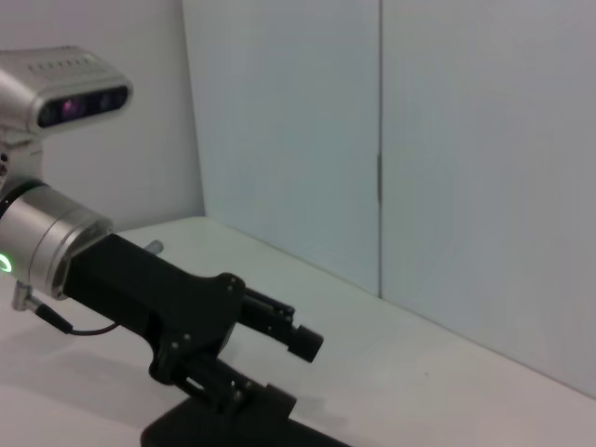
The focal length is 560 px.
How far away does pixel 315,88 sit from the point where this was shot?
approximately 22.3 inches
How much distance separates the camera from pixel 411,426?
approximately 15.2 inches
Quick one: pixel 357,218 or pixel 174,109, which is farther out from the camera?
pixel 174,109
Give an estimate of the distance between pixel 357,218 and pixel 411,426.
approximately 9.1 inches
